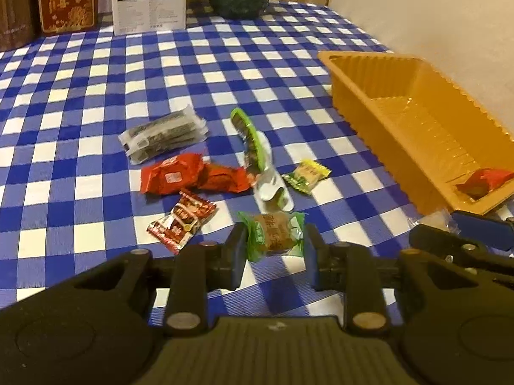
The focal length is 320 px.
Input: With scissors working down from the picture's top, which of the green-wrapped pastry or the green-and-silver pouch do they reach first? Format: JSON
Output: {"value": "the green-and-silver pouch"}
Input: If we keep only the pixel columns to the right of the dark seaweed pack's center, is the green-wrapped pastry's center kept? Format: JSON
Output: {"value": "yes"}
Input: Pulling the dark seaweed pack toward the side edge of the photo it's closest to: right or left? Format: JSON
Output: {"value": "left"}
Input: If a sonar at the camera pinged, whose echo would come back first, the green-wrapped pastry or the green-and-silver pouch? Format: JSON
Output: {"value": "the green-wrapped pastry"}
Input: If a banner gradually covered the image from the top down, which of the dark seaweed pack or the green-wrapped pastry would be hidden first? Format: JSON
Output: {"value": "the dark seaweed pack"}
